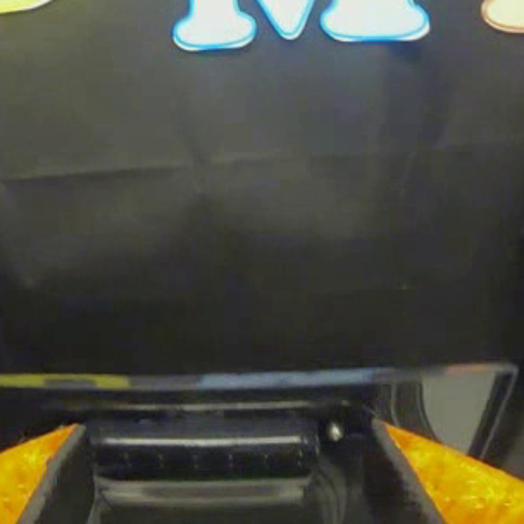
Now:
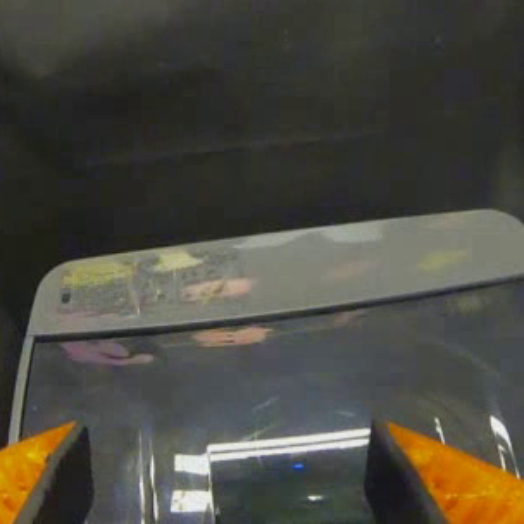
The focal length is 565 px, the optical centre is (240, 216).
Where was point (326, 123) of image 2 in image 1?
[291, 354]
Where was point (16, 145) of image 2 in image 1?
out of view
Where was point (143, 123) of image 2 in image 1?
[119, 339]
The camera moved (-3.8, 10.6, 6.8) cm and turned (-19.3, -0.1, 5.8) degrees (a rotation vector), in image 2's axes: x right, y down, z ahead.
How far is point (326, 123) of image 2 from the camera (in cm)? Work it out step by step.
In image 1: (291, 354)
Lens distortion: too large to triangulate
Depth by eye ≈ 86.1 cm
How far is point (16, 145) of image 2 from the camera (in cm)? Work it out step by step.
In image 1: out of view, so can't triangulate
Depth by eye ≈ 84.6 cm
